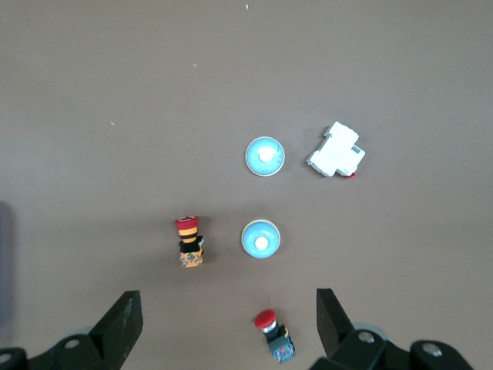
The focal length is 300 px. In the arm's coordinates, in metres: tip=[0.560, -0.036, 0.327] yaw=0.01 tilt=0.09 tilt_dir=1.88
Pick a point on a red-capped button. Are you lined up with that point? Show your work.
Red-capped button: pixel (266, 317)
Spot straight below the gripper: (245, 216)
Offset right in the picture ≈ 0.030 m
Offset up in the picture ≈ -0.165 m
Picture right, in the arm's axes = (cos(yaw), sin(yaw)) = (cos(0.01), sin(0.01)) = (1.000, 0.010)
Picture up, in the arm's axes = (-sin(yaw), cos(yaw)) = (-0.010, 1.000)
Move = offset right × picture right + offset up × picture up = 0.030 × (1.000, 0.010) + (-0.165) × (-0.010, 1.000) = (0.032, -0.165) m
Target = tip + move = (0.560, -0.036) + (0.032, -0.165) = (0.592, -0.201) m
Distance to move = √(0.032² + (-0.165)²) = 0.168 m
Lined up (within 0.02 m)? 0.168 ≥ 0.02, so no
